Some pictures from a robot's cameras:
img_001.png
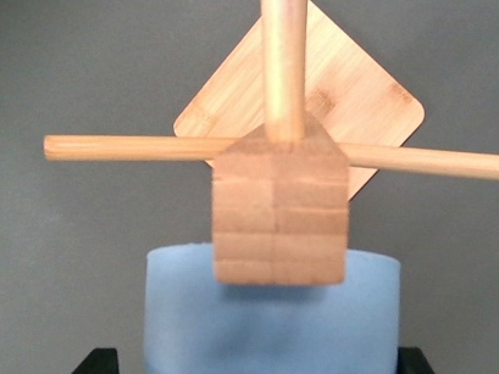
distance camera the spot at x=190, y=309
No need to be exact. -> Around 5 inches.
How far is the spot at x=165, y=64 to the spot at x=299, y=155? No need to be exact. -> Somewhere around 14 inches.
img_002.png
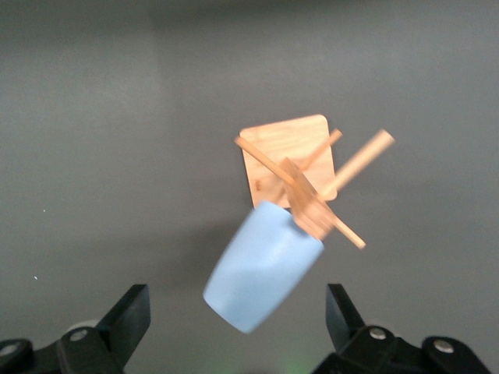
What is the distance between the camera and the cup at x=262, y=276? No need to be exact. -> Roughly 10 inches from the viewpoint.
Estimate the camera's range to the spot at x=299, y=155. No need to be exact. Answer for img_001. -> It's about 3 inches away.
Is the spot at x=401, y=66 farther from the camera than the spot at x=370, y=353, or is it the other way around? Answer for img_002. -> The spot at x=401, y=66.
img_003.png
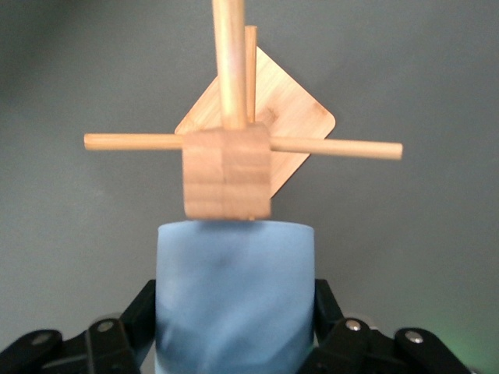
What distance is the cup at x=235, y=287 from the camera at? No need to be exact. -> Looks like 4 inches.
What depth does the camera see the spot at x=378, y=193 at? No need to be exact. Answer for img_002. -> Depth: 23 inches.
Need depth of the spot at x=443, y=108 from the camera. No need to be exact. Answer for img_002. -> It's 21 inches away.
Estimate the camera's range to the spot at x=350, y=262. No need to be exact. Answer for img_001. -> 5 inches or so.
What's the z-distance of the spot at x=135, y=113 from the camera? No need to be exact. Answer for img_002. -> It's roughly 22 inches from the lens.
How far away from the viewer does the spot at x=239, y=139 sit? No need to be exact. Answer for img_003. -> Depth: 3 inches.
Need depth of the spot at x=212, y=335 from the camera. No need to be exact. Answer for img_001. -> 5 inches, roughly.
